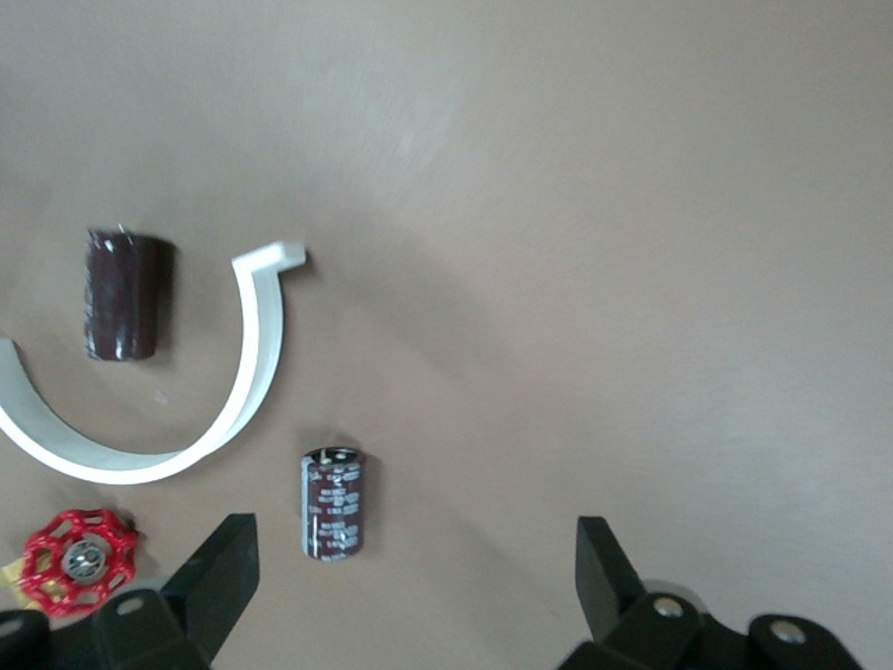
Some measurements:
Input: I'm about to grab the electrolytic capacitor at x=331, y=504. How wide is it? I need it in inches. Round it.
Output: 1
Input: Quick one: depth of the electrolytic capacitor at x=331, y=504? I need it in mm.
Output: 250
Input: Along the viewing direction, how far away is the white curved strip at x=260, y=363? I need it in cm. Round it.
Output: 25
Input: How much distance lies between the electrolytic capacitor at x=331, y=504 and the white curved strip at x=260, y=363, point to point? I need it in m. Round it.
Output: 0.07
